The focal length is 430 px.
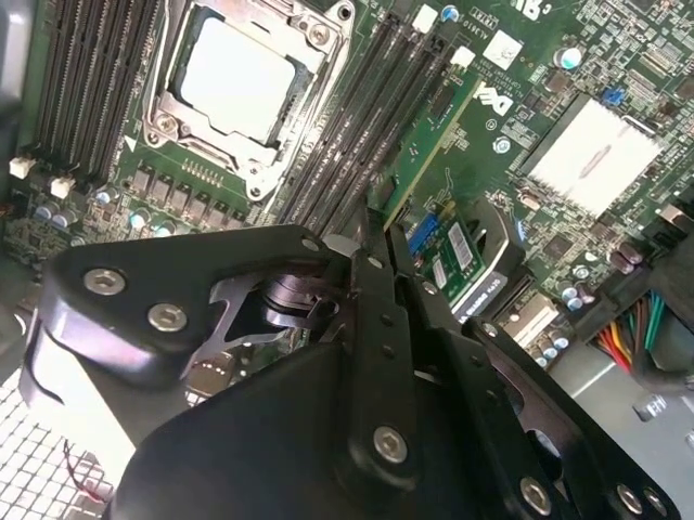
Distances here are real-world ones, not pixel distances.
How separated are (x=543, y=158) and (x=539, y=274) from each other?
0.073 metres

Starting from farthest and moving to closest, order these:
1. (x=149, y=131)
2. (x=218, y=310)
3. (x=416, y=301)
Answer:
(x=149, y=131) → (x=416, y=301) → (x=218, y=310)

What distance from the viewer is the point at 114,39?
18.9 centimetres

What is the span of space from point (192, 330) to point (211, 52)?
154mm

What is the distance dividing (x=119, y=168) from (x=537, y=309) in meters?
0.236

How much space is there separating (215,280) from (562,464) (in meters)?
0.086

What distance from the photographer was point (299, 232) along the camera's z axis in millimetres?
121

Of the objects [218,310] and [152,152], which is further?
[152,152]

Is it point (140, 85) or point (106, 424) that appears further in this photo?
point (140, 85)

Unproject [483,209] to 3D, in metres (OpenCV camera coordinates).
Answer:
(0.060, -0.021, 0.186)

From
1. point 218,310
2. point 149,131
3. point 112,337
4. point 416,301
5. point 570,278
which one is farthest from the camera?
point 570,278

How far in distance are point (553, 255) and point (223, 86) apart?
0.617 feet

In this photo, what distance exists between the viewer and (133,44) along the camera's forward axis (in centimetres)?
19.0

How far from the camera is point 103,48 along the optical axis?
19.1 centimetres

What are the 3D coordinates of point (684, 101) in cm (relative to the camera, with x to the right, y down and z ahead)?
(15.2, -7.0, 19.0)

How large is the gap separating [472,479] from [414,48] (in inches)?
6.65

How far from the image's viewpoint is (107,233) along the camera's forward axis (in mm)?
242

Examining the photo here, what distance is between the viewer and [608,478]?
8.4 cm

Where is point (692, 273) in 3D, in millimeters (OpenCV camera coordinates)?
(153, 7, 187)

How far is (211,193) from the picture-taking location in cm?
22.6

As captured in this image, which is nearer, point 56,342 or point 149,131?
point 56,342

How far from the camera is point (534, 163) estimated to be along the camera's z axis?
20.1 centimetres

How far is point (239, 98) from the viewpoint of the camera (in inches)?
7.64
